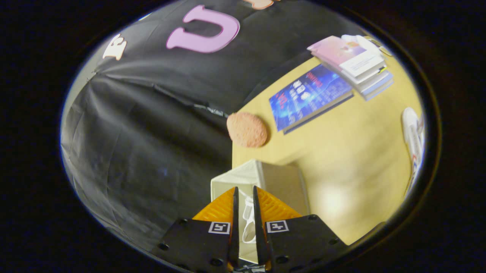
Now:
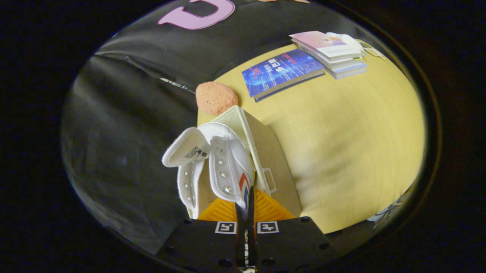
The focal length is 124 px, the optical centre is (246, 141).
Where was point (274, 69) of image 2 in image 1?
[299, 95]
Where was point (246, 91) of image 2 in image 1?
[274, 124]
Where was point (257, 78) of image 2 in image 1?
[283, 108]
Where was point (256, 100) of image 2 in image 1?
[284, 132]
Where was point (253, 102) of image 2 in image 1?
[281, 136]
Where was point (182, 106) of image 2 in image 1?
[218, 132]
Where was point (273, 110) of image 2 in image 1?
[300, 144]
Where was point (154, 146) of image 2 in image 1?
[192, 170]
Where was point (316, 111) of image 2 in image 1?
[343, 146]
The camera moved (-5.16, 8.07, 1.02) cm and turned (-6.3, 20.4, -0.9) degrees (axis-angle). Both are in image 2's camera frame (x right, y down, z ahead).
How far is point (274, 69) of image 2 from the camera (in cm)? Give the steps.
In image 1: (299, 95)
Lens distortion: too large to triangulate
Depth by eye: about 34.7 cm
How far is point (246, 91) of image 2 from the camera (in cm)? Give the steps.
In image 1: (274, 124)
Lens distortion: too large to triangulate
Depth by eye: about 43.3 cm
